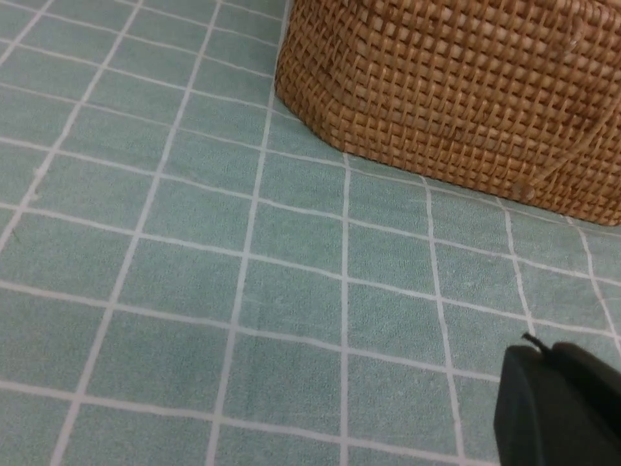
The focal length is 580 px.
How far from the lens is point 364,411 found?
0.24 metres

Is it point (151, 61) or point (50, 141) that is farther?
point (151, 61)

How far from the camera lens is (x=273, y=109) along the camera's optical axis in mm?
371

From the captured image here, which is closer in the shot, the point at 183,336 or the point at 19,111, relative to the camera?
the point at 183,336

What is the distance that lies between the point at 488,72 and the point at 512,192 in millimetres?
90

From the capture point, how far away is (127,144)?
311 mm

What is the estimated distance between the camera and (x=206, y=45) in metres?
0.40

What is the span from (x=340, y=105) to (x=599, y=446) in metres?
0.27

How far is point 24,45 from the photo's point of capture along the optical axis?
343 mm

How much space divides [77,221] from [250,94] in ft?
0.50

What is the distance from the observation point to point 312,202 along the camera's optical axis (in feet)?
1.06

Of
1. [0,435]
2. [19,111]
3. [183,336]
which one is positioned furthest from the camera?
[19,111]

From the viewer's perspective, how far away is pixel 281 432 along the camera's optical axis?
222 millimetres

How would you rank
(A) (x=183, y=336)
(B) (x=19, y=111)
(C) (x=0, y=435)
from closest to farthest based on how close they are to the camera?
(C) (x=0, y=435)
(A) (x=183, y=336)
(B) (x=19, y=111)

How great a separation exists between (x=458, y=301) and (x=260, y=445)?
136 millimetres

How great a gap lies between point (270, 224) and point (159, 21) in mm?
195

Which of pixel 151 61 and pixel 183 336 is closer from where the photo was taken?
pixel 183 336

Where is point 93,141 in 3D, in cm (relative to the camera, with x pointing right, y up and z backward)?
(-11.2, 4.7, -30.5)

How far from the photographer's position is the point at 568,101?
30.7 centimetres

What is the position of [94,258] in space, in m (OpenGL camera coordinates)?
(-0.093, -0.011, -0.253)

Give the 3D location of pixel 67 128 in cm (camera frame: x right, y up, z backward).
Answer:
(-12.5, 5.4, -30.5)

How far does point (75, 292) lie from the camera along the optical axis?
0.24 metres

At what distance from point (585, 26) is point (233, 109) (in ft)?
0.65
